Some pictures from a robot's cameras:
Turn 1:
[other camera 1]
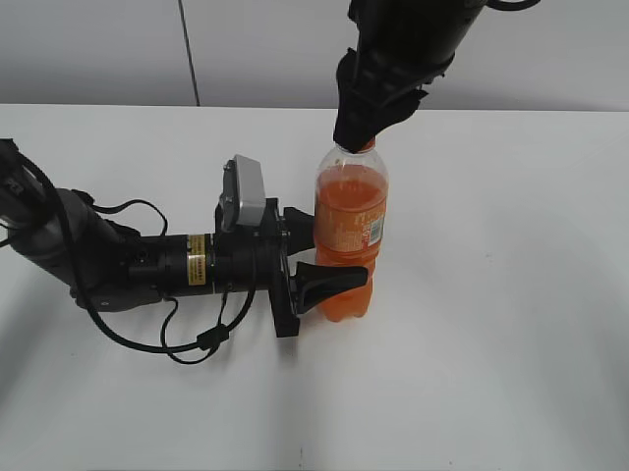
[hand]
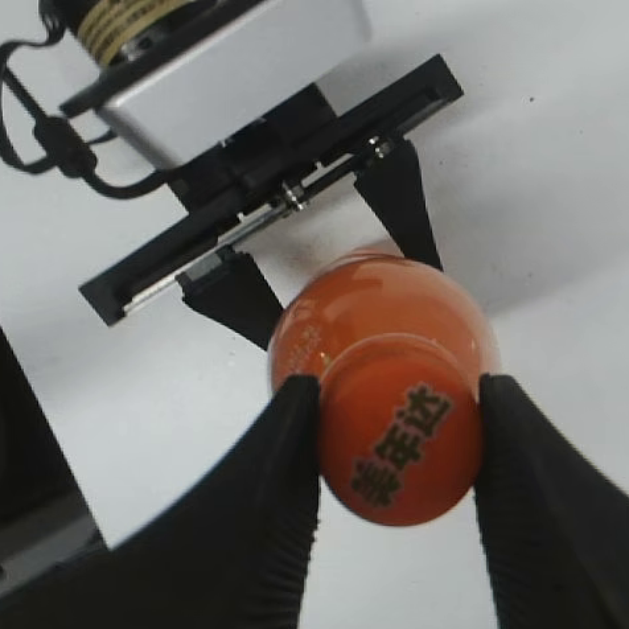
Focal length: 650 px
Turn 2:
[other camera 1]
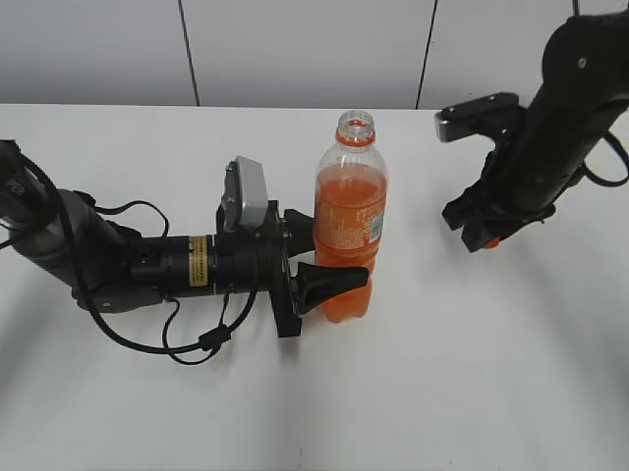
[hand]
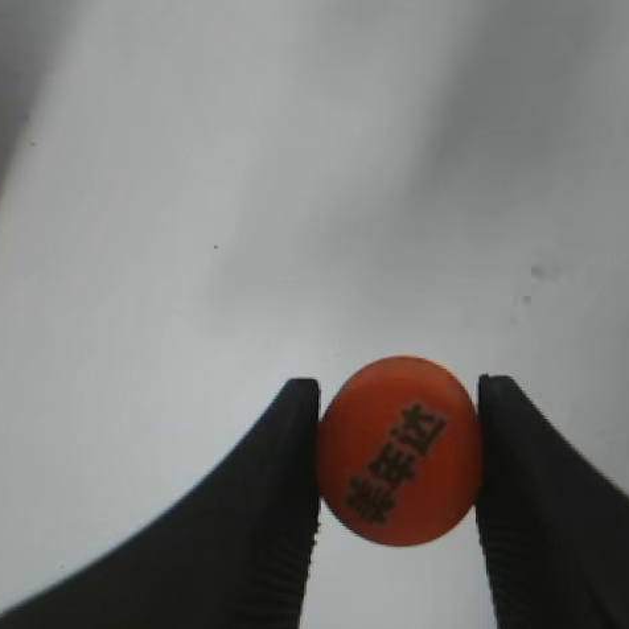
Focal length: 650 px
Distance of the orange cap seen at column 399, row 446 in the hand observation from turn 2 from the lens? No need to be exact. 99 mm.
